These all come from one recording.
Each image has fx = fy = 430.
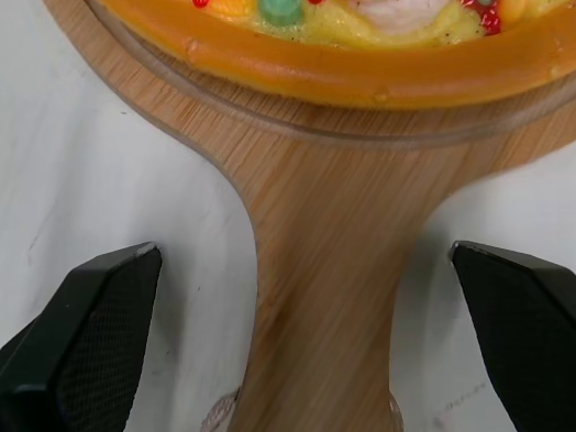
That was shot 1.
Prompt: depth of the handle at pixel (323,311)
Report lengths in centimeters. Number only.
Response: 9.4

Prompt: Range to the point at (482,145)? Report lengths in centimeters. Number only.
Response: 10.0

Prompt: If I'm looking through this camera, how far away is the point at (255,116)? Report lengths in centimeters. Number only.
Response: 10.0

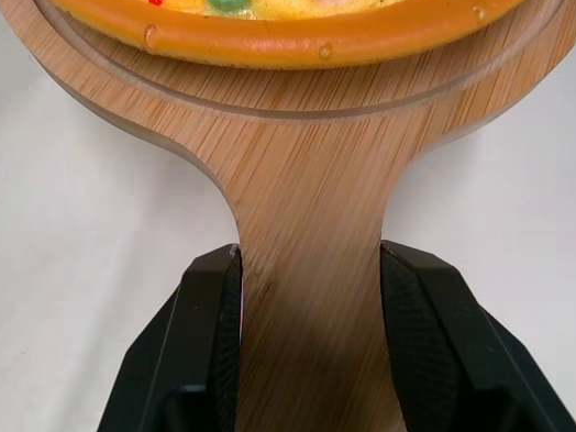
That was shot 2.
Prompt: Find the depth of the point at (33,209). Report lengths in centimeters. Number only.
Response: 15.9

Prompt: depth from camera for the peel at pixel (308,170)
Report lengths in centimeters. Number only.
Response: 9.9

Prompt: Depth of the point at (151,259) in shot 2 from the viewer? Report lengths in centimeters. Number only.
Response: 15.8

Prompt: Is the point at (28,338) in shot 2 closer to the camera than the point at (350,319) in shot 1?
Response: nope

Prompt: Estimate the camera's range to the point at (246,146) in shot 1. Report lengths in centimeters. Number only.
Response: 10.0

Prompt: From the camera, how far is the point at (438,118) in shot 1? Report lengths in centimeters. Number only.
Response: 9.9

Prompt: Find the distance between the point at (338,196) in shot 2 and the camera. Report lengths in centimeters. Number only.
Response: 9.7

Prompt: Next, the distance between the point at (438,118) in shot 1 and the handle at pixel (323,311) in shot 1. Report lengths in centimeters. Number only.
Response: 5.1

